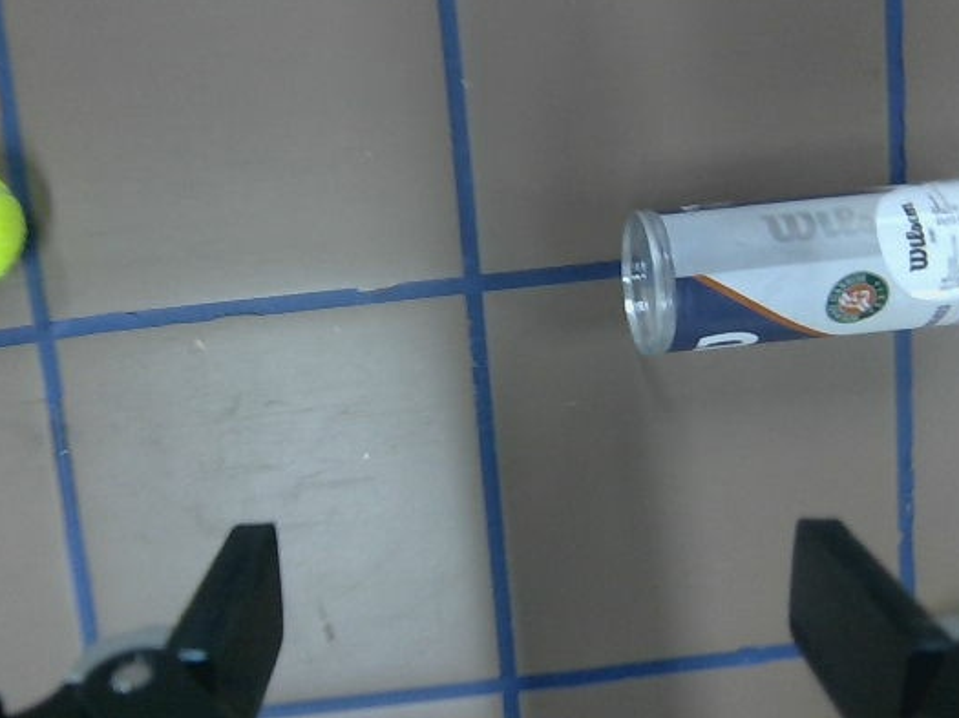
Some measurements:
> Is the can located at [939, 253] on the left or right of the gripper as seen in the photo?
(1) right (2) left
1
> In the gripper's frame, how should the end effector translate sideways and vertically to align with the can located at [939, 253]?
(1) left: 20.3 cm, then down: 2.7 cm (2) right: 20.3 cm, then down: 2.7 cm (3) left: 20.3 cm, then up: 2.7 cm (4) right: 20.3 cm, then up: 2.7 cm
4
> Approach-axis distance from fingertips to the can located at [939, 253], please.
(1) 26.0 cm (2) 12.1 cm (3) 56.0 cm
1
